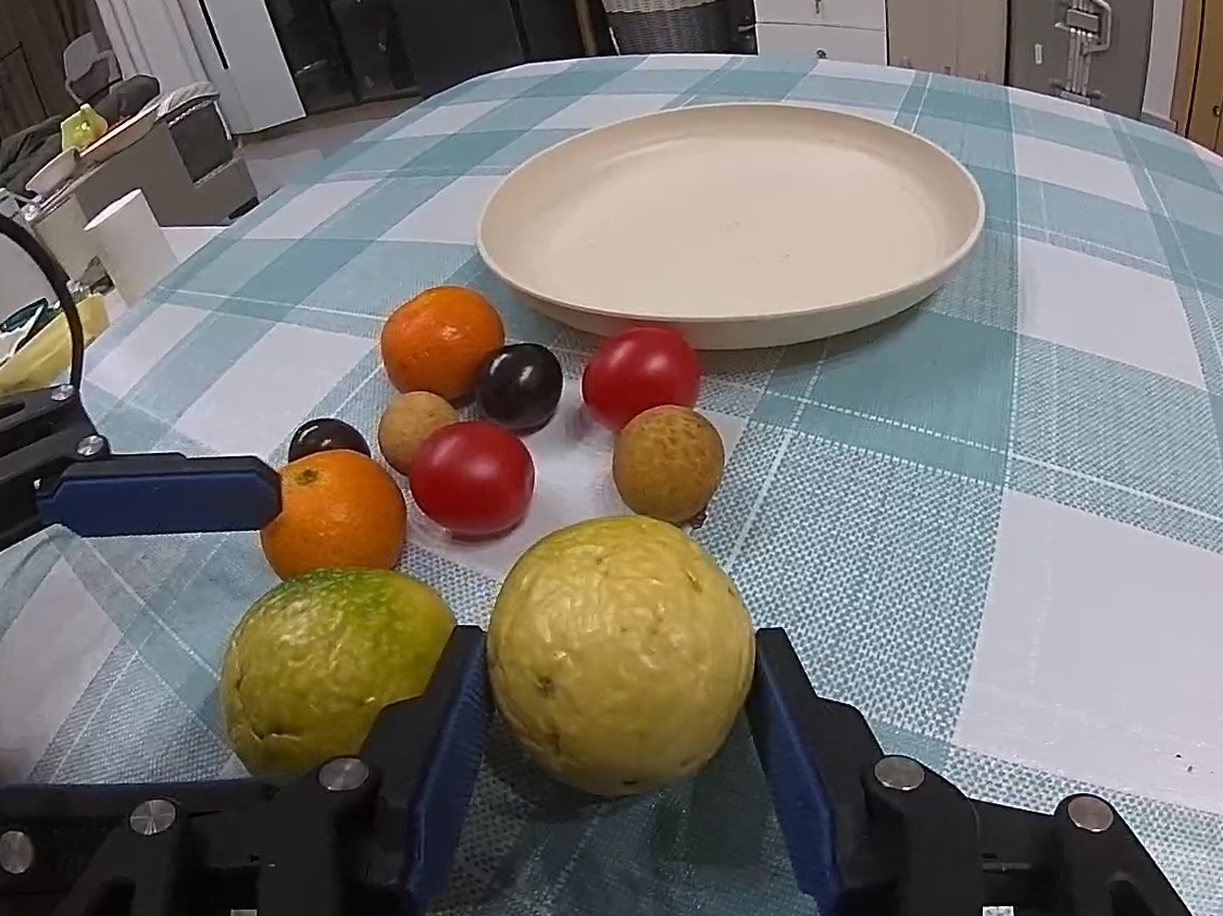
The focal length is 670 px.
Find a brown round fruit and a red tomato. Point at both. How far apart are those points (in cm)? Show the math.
Brown round fruit: pixel (669, 461), depth ≈ 15.7 cm
Red tomato: pixel (469, 475), depth ≈ 16.5 cm
Difference across the image ≈ 5.0 cm
Depth difference = 16.5 - 15.7 = 0.8 cm
Straight-line distance = sqrt(difference across the image^2 + depth difference^2) = sqrt(5.0^2 + 0.8^2) = 5.1 cm
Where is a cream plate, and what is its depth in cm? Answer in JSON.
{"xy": [735, 225], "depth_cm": 26.8}
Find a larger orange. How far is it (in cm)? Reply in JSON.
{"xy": [445, 333], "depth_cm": 20.0}
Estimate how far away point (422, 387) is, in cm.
20.4
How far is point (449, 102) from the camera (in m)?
0.540
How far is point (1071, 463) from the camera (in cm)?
16.1
